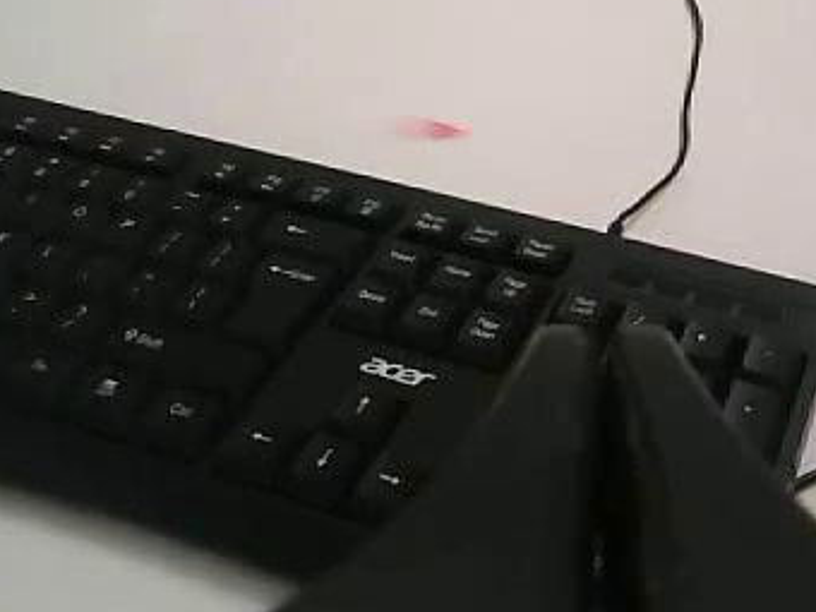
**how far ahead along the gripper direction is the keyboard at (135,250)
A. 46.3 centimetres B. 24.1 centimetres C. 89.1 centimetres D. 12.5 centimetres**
B.

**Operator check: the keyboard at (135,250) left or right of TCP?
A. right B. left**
B.

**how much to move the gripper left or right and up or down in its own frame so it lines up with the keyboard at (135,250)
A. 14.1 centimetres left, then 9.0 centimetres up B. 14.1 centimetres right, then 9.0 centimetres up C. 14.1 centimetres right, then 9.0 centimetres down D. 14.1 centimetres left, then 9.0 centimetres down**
D.

